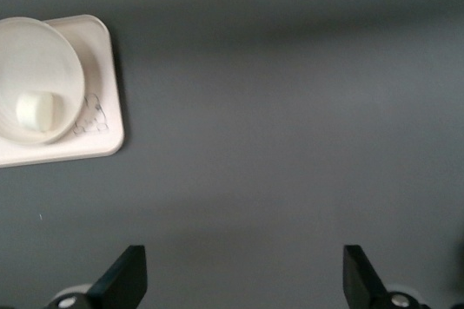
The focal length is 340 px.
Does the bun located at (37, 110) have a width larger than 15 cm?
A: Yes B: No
B: No
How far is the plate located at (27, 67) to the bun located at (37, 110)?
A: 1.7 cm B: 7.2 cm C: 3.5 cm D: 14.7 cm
B: 7.2 cm
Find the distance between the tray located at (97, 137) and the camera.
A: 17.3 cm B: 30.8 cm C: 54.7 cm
C: 54.7 cm
